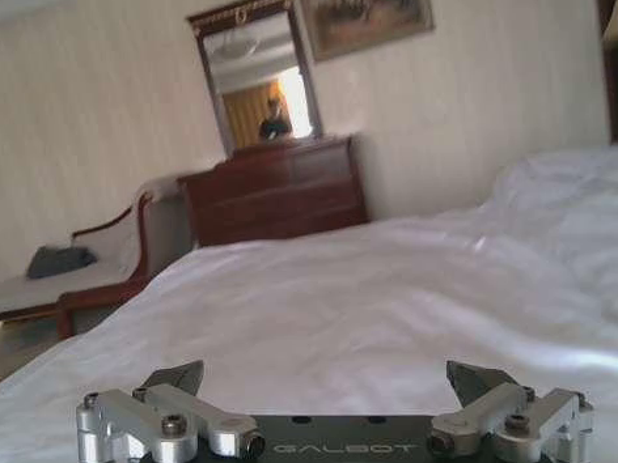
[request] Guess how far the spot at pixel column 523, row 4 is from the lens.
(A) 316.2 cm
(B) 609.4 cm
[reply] A
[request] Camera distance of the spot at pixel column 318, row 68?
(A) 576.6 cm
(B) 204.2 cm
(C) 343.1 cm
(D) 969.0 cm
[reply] C
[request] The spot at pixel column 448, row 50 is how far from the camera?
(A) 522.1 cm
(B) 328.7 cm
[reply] B
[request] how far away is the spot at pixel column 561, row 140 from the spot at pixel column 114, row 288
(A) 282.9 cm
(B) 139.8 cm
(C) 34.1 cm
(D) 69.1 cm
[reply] A
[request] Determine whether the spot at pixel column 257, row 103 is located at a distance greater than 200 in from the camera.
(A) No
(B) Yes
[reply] A
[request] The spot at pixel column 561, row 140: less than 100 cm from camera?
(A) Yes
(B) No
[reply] B
